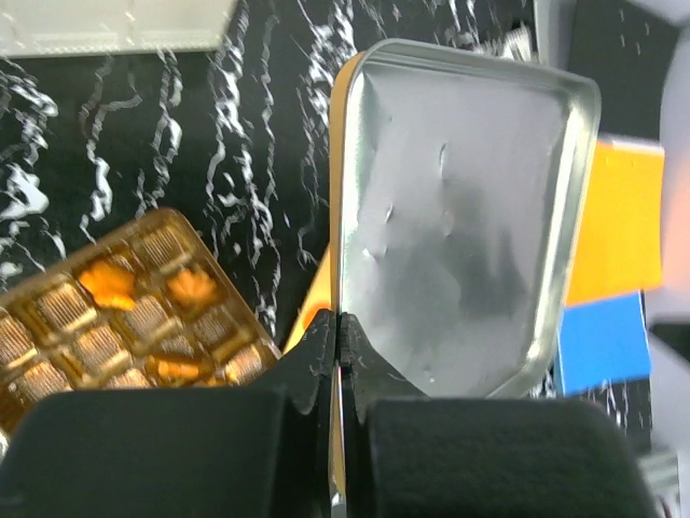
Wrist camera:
Given the surface at (650, 23) and the surface at (105, 79), return the one closer to the camera.
The surface at (105, 79).
Given the surface at (219, 127) and the surface at (76, 221), return the one closer to the camera.
The surface at (76, 221).
Given the surface at (485, 145) and the surface at (326, 165), return the one closer to the camera.
The surface at (485, 145).
Depth to the surface at (603, 340), please.
Roughly 25.1 in.
What's the as-the-crow-flies distance from the surface at (603, 340) to the surface at (326, 165)?
Roughly 19.8 in.
Measure the surface at (650, 23) to the surface at (219, 127), straight line.
Roughly 27.6 in.
